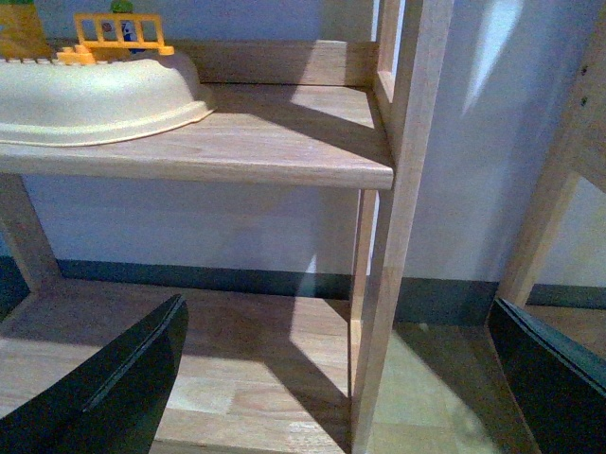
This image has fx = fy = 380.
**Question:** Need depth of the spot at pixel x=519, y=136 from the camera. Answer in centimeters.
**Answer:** 55.1 cm

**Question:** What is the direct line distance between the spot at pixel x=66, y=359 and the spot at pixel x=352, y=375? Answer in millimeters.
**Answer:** 449 mm

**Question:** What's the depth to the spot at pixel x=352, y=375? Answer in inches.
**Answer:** 22.6 in

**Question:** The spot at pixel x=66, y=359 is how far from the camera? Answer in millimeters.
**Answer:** 590 mm

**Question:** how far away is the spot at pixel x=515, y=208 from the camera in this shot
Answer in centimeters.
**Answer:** 60.9 cm

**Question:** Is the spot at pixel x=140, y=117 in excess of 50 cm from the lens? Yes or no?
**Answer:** no

